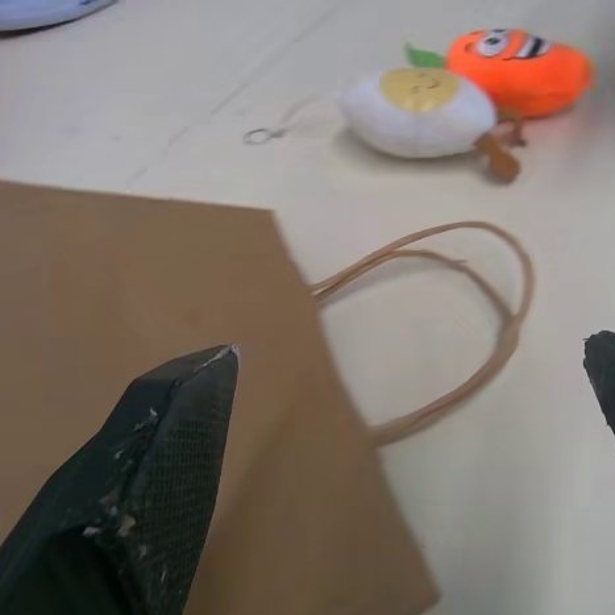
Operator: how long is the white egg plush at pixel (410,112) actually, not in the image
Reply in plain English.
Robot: Along its longest axis, the white egg plush at pixel (410,112) measures 8.8 cm.
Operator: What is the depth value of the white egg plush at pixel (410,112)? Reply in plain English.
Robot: The distance between the lens and the white egg plush at pixel (410,112) is 28.9 cm.
